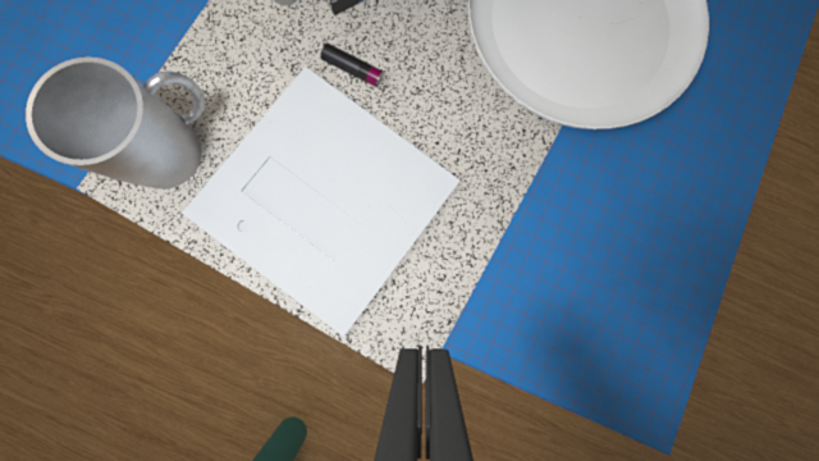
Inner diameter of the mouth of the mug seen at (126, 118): 3.0in
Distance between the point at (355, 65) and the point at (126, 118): 8.8in
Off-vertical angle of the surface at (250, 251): 90 degrees
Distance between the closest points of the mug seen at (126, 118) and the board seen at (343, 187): 0.7in
